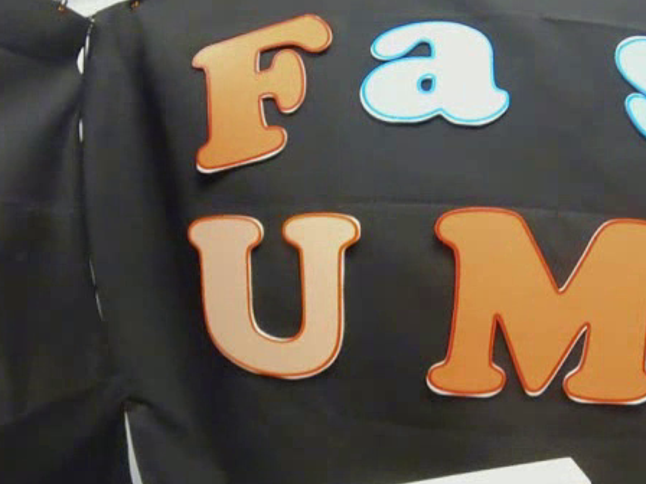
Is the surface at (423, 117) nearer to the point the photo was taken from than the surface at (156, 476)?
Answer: yes
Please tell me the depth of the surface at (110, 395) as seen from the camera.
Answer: 79.6 centimeters
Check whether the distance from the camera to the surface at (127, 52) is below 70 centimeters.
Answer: no
